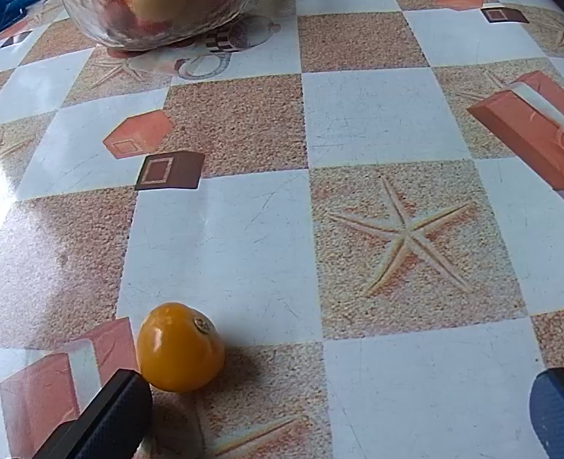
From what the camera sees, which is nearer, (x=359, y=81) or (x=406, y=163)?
(x=406, y=163)

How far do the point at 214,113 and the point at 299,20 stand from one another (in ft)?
0.305

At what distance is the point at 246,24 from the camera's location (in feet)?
0.788

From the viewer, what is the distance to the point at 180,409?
111 millimetres

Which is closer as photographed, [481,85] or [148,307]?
[148,307]

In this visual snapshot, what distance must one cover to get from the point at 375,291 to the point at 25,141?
7.16 inches

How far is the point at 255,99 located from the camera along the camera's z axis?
0.190 metres

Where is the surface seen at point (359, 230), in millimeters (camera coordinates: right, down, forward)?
(24, 0, 140)

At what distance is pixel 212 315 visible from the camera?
0.128m

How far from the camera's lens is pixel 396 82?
188 millimetres

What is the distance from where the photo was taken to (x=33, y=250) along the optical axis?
15.1 cm

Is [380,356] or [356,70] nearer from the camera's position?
[380,356]

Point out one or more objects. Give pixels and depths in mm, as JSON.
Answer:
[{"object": "small orange tomato-like fruit", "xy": [179, 347], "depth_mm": 105}]

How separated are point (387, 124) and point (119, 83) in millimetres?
139

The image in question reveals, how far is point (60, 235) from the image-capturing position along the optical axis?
6.04 inches

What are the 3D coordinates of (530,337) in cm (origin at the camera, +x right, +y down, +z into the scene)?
(6.8, 3.0, 10.9)

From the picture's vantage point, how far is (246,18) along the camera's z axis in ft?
0.805

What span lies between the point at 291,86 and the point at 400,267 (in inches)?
4.08
